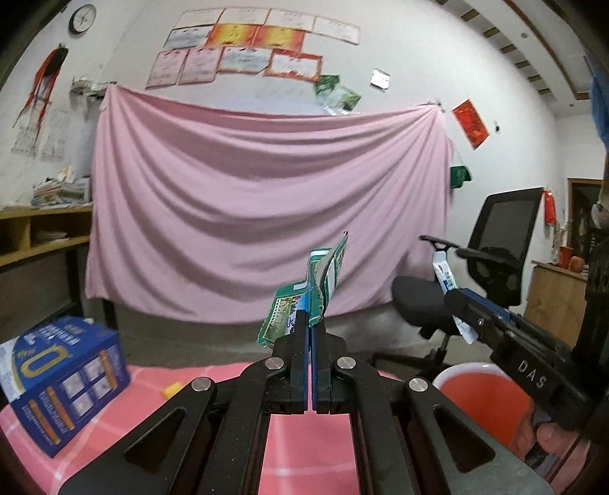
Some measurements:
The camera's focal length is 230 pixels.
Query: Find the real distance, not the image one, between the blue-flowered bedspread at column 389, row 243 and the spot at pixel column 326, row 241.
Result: I'd need a view that shows the blue-flowered bedspread, and this one doesn't.
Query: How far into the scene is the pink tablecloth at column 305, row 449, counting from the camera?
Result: approx. 18.2 centimetres
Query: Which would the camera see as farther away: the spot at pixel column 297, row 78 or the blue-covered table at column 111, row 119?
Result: The camera can't see the blue-covered table from here.
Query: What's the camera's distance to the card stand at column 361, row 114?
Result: I can't find the card stand in this picture.
